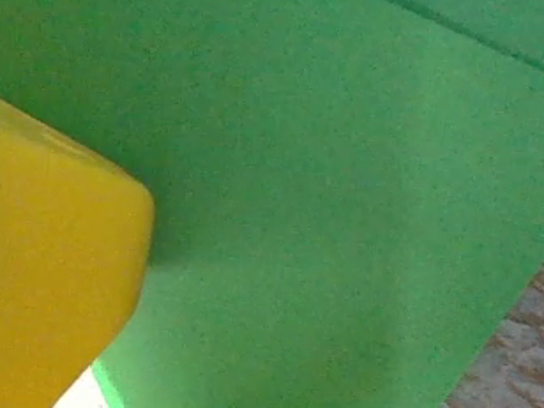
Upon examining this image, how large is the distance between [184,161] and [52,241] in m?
0.03

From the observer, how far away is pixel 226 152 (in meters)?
0.08

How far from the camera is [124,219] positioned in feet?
0.22

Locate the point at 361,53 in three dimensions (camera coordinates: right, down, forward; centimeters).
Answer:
(0.9, -1.5, 7.2)

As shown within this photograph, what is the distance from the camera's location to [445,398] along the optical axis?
0.261ft

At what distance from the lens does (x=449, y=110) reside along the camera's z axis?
0.07 m

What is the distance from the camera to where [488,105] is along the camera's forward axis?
2.73 inches

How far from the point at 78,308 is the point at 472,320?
0.04 m

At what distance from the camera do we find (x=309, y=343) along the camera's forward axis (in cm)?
8.0

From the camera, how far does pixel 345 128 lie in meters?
0.07

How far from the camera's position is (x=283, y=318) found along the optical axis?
8.0cm

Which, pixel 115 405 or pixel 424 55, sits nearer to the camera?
pixel 424 55

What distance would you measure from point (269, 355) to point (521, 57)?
4.2 cm

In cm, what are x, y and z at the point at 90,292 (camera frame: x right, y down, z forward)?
(-1.7, 0.8, 6.2)

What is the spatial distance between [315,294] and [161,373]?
0.081ft

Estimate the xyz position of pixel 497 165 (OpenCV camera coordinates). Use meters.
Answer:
(0.022, -0.004, 0.070)

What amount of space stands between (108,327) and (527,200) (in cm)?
4.3

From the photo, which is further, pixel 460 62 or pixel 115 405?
pixel 115 405

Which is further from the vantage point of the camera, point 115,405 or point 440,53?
point 115,405

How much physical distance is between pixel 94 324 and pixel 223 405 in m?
0.03

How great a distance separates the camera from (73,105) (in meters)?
0.08
